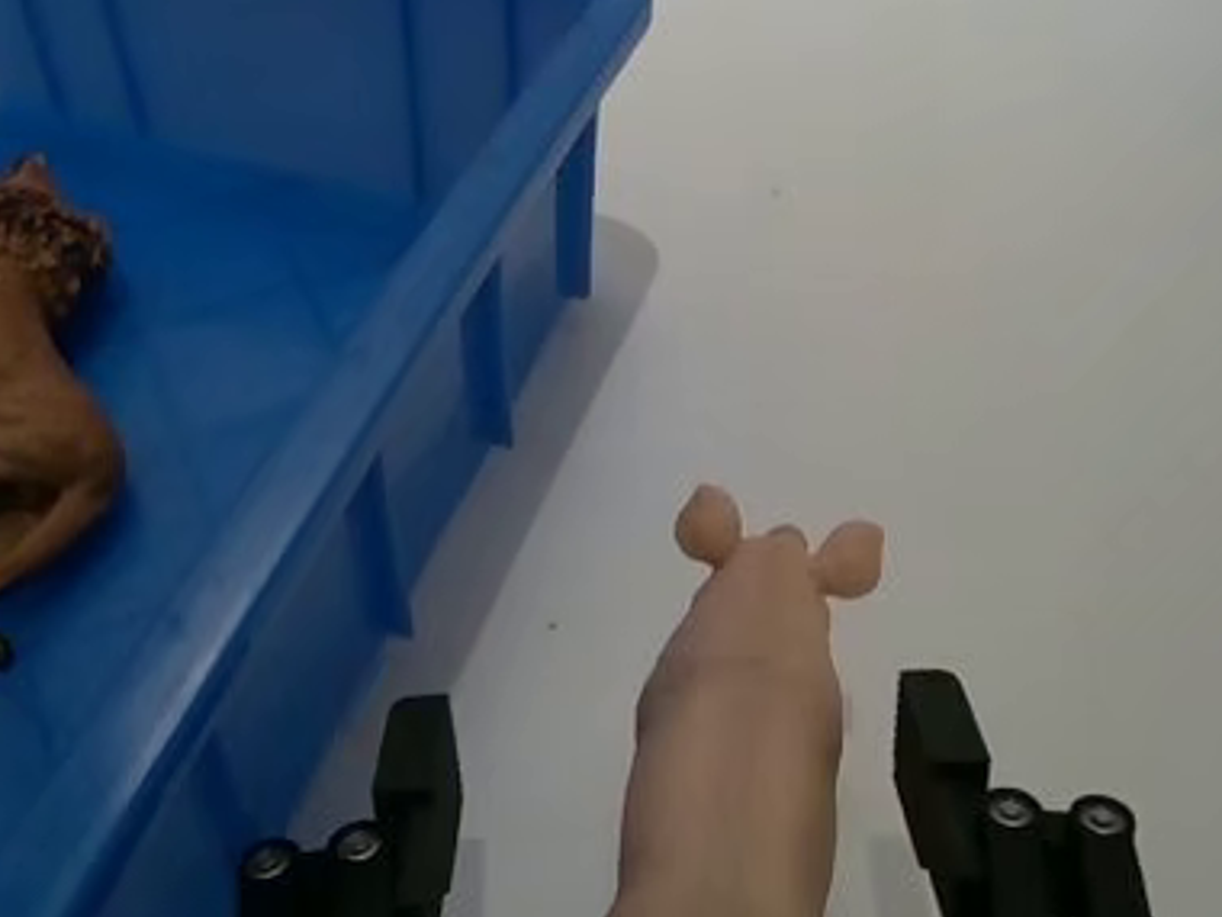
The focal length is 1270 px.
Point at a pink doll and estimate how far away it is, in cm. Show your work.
Pixel: (747, 667)
Opposite edges: (636, 737), (834, 780)
Span in pixels = √((834 − 636)² + (780 − 737)²) = 203 px
Actual span ≈ 2.7 cm
Depth = focal length × actual span ÷ span in pixels = 1270 × 2.7 ÷ 203 = 16.9 cm
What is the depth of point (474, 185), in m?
0.196
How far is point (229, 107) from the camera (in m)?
0.293
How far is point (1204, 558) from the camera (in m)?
0.250
